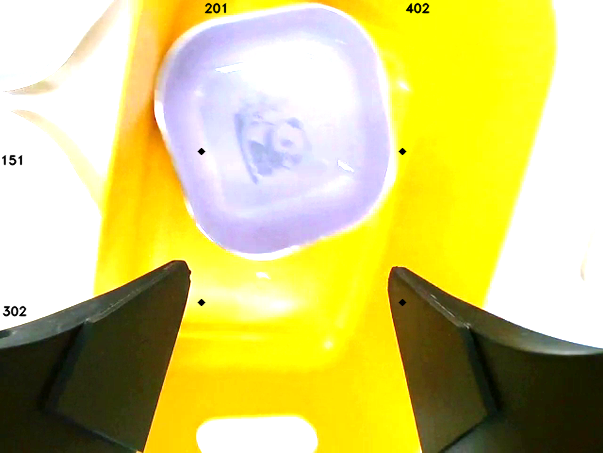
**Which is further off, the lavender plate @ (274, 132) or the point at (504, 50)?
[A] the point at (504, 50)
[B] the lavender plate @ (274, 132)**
[B] the lavender plate @ (274, 132)

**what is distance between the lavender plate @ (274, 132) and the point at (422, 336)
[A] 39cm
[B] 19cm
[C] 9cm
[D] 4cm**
[B] 19cm

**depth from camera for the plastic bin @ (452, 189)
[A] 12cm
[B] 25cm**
[B] 25cm

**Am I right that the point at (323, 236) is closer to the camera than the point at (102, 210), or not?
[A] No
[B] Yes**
[A] No

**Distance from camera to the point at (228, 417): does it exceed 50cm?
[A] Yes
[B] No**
[B] No

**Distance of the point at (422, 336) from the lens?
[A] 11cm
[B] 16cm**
[A] 11cm

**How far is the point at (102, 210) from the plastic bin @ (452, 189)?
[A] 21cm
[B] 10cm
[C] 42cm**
[A] 21cm

